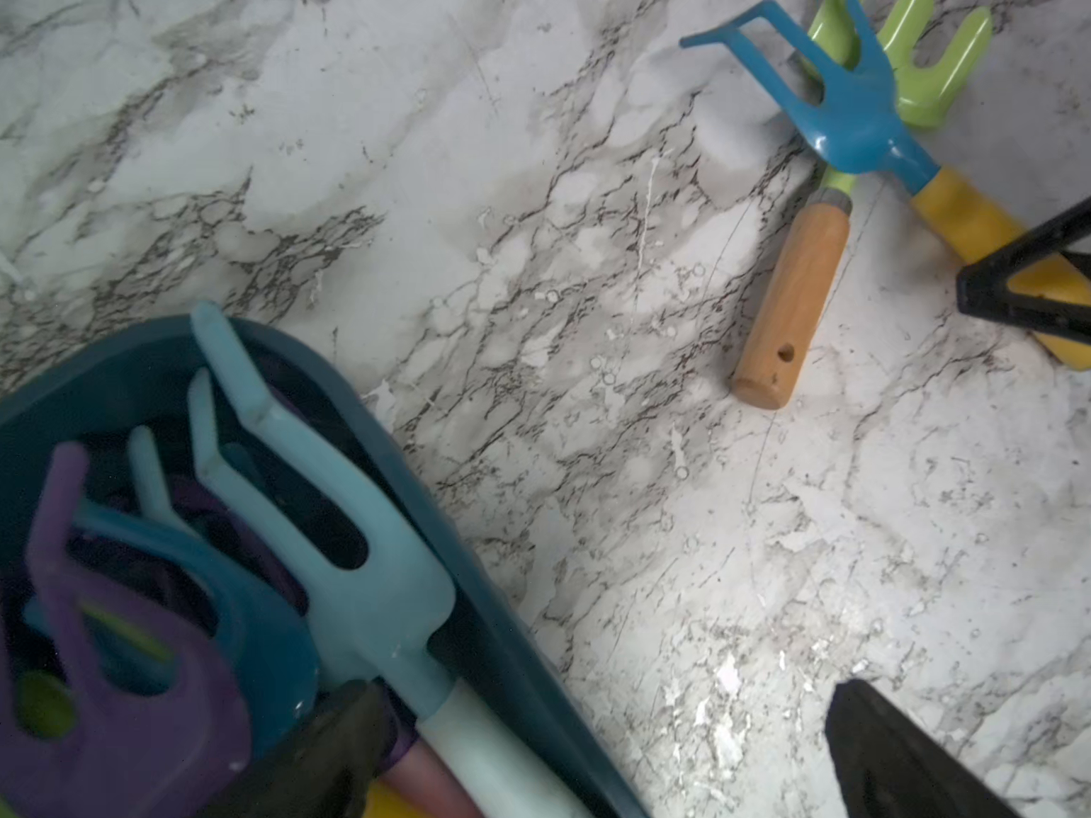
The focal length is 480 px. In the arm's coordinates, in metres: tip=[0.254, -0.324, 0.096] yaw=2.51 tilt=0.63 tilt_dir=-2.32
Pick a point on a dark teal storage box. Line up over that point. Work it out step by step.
Dark teal storage box: at (102, 379)
Where the gripper would land: (577, 614)
Gap right in the picture ≈ -0.123 m
Gap up in the picture ≈ 0.067 m
Picture right, in the arm's axes = (cos(yaw), sin(yaw)) = (cos(2.51), sin(2.51)) = (-0.807, 0.590)
Picture up, in the arm's axes = (-sin(yaw), cos(yaw)) = (-0.590, -0.807)
Move = gap right · picture right + gap up · picture up = -0.123 · (-0.807, 0.590) + 0.067 · (-0.590, -0.807) = (0.060, -0.127) m
New position = tip + move = (0.254, -0.324) + (0.060, -0.127) = (0.314, -0.451) m
Length of the move = √(0.060² + (-0.127)²) = 0.140 m
Lined up before moving (within 0.02 m)? 0.140 ≥ 0.02, so no
